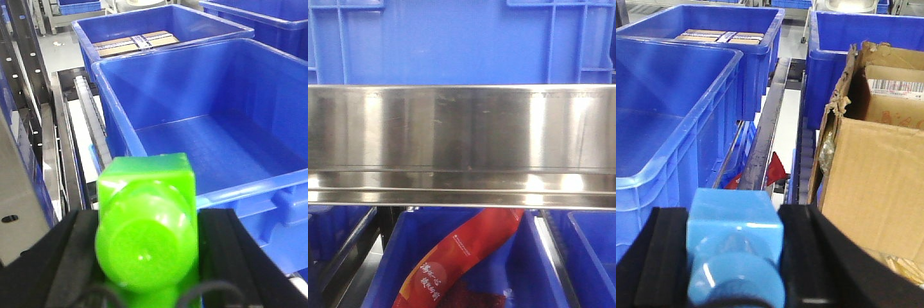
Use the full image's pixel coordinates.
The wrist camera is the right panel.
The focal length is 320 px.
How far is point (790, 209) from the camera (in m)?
0.113
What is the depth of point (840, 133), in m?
0.296
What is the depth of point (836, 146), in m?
0.304
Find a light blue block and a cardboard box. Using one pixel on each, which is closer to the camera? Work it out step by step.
Light blue block: pixel (735, 247), depth ≈ 9.1 cm
Cardboard box: pixel (885, 161), depth ≈ 29.5 cm
Compare the depths: 9.1 < 29.5
Closer: light blue block
